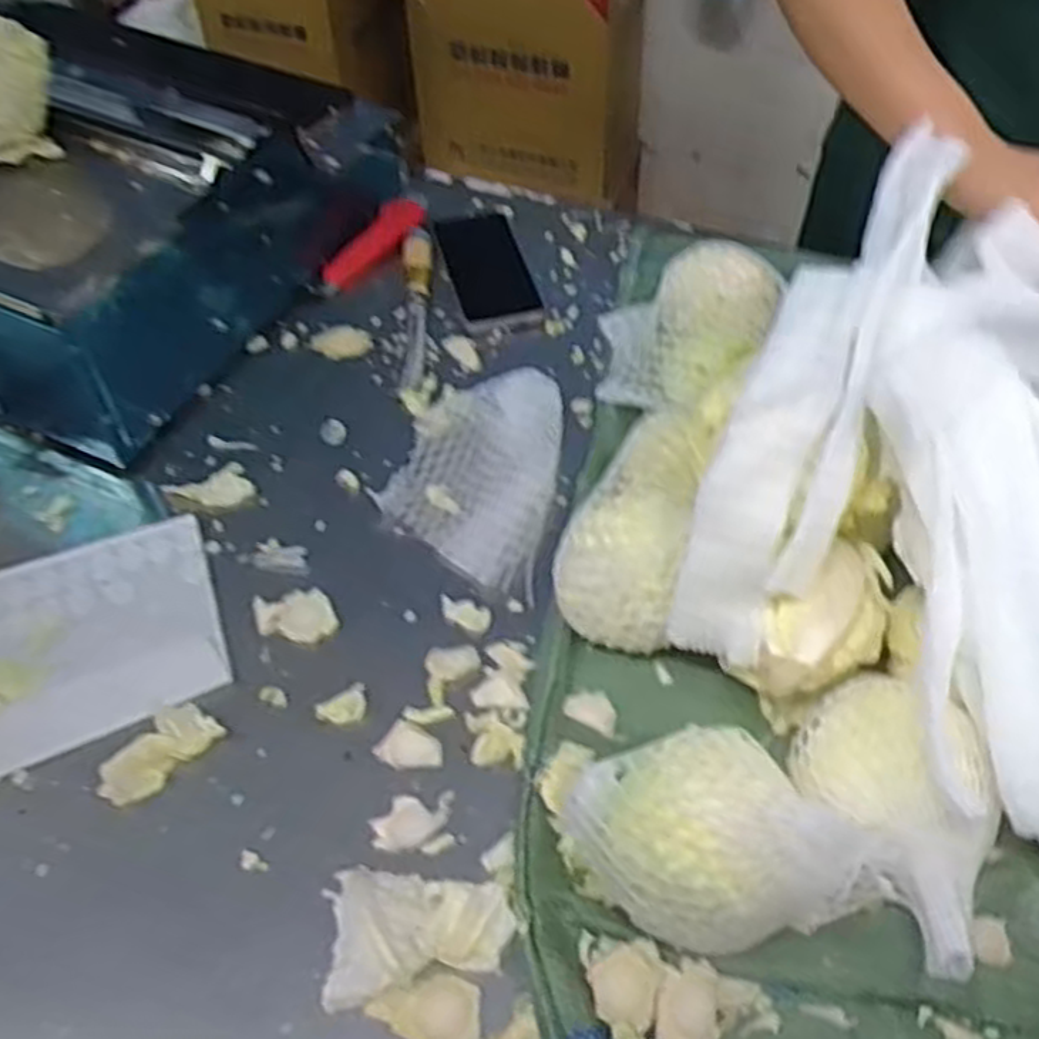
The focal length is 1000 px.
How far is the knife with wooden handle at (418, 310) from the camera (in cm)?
91.6
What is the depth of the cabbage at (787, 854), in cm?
57.3
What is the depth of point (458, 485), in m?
0.790
